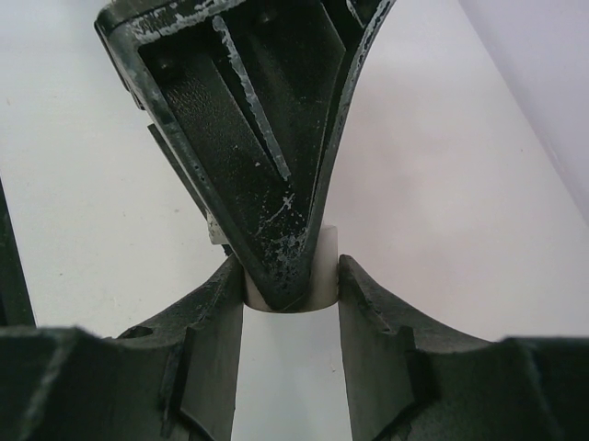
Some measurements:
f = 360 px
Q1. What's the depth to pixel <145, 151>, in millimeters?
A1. 279 mm

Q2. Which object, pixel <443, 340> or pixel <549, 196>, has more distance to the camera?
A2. pixel <549, 196>

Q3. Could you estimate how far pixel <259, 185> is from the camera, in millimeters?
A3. 101 mm

